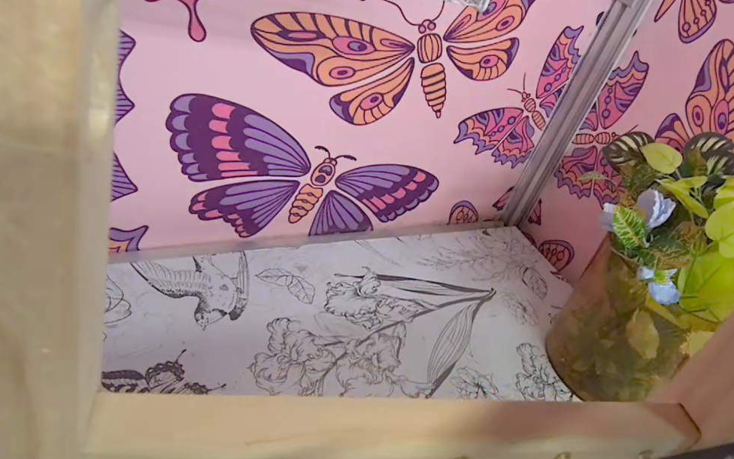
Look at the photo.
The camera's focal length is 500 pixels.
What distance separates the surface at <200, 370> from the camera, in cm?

about 46.1 centimetres

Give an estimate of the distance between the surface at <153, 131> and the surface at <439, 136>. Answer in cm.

about 34.5 centimetres

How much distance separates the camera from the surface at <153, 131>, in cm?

about 51.3 centimetres

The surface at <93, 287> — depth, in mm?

about 104 millimetres

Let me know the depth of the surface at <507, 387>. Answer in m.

about 0.548 metres

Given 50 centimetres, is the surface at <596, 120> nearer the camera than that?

no

